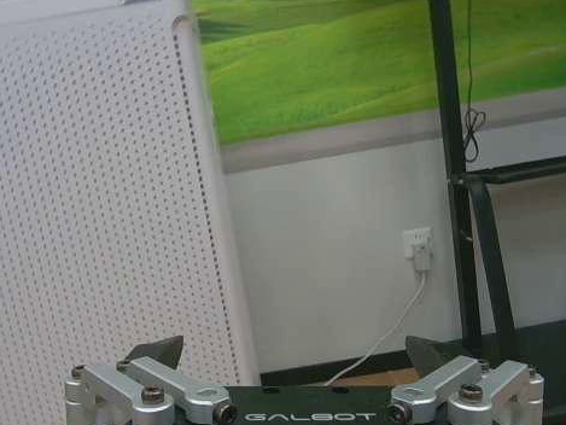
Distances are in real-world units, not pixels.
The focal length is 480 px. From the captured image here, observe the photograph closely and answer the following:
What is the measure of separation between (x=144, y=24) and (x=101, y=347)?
1.975 feet

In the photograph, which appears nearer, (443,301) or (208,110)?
(208,110)

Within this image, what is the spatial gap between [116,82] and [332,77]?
0.704 m

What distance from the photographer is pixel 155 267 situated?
2.907 feet

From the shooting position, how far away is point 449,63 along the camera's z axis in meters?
1.243

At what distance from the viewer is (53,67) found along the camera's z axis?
836 mm

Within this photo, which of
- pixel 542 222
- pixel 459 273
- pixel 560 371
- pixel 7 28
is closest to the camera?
pixel 7 28

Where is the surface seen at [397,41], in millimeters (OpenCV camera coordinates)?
(325, -482, 1372)

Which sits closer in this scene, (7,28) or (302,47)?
(7,28)

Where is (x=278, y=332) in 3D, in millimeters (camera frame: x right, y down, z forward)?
(-14, 375, 1461)

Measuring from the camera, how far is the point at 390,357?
1.477 meters

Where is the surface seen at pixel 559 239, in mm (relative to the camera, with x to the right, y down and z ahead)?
(846, 84, 1460)

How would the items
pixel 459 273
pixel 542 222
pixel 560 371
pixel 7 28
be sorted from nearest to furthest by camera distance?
1. pixel 7 28
2. pixel 560 371
3. pixel 459 273
4. pixel 542 222

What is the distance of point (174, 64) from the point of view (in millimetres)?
848

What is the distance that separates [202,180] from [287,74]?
616mm

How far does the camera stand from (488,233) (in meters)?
1.159

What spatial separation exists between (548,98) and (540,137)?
11.1cm

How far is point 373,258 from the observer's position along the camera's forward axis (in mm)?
1444

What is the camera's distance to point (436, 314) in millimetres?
1472

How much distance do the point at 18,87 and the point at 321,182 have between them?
82.9 centimetres

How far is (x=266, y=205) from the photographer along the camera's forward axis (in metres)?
1.412

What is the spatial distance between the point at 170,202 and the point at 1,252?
33.4 cm

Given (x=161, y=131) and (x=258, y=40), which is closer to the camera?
(x=161, y=131)
